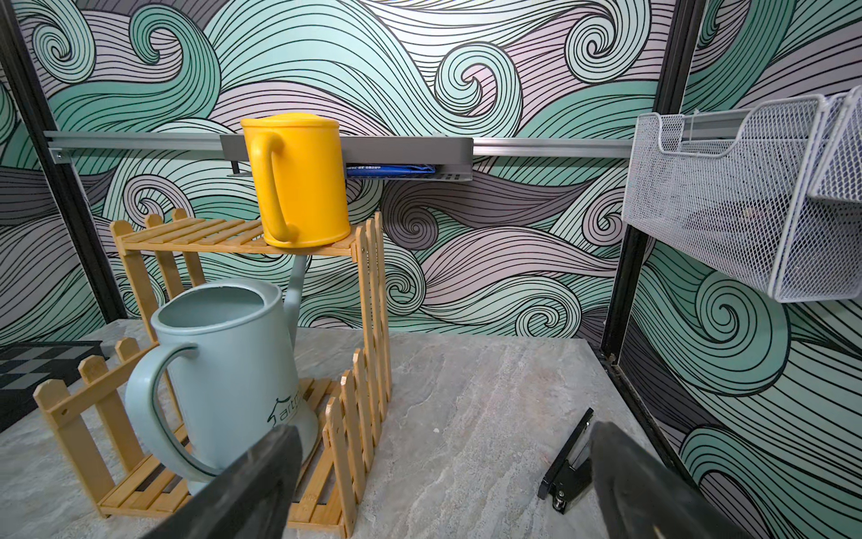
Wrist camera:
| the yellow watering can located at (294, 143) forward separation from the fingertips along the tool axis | 244 millimetres |
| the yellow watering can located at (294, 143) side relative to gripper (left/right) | left |
